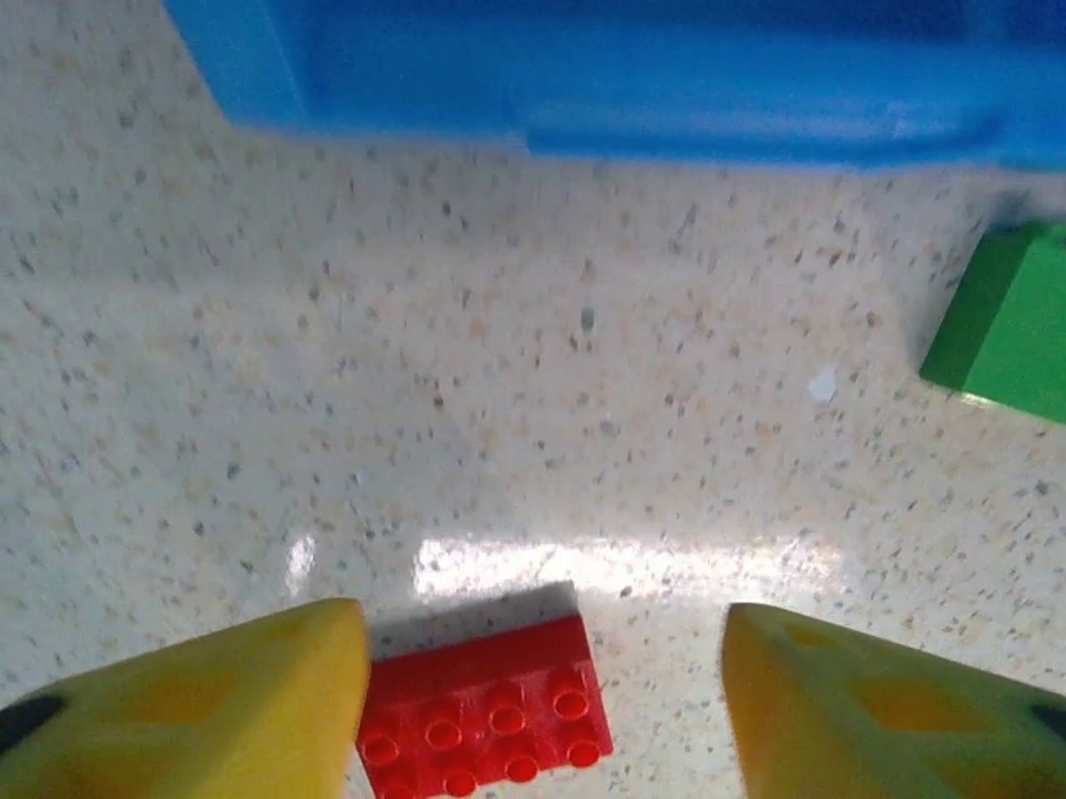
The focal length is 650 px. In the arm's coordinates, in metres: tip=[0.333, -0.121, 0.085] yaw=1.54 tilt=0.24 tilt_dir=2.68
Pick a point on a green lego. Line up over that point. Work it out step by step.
Green lego: at (1008, 325)
Spot straight below the gripper: (513, 461)
Gap right in the picture ≈ 0.114 m
Gap up in the picture ≈ 0.037 m
Picture right, in the arm's axes = (cos(yaw), sin(yaw)) = (cos(1.54), sin(1.54)) = (0.031, 1.000)
Picture up, in the arm's axes = (-sin(yaw), cos(yaw)) = (-1.000, 0.031)
Move = gap right × picture right + gap up × picture up = 0.114 × (0.031, 1.000) + 0.037 × (-1.000, 0.031) = (-0.033, 0.115) m
Goal = tip + move = (0.333, -0.121) + (-0.033, 0.115) = (0.300, -0.006) m
Distance to move = √((-0.033)² + 0.115²) = 0.120 m
Already lined up (within 0.02 m)? 0.120 ≥ 0.02, so no
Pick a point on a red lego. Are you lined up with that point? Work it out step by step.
Red lego: at (485, 718)
Spot straight below the gripper: (513, 461)
Gap right in the picture ≈ -0.009 m
Gap up in the picture ≈ -0.060 m
Picture right, in the arm's axes = (cos(yaw), sin(yaw)) = (cos(1.54), sin(1.54)) = (0.031, 1.000)
Picture up, in the arm's axes = (-sin(yaw), cos(yaw)) = (-1.000, 0.031)
Move = gap right × picture right + gap up × picture up = -0.009 × (0.031, 1.000) + (-0.060) × (-1.000, 0.031) = (0.060, -0.011) m
Goal = tip + move = (0.333, -0.121) + (0.060, -0.011) = (0.393, -0.132) m
Distance to move = √(0.060² + (-0.011)²) = 0.061 m
Lined up (within 0.02 m)? 0.061 ≥ 0.02, so no
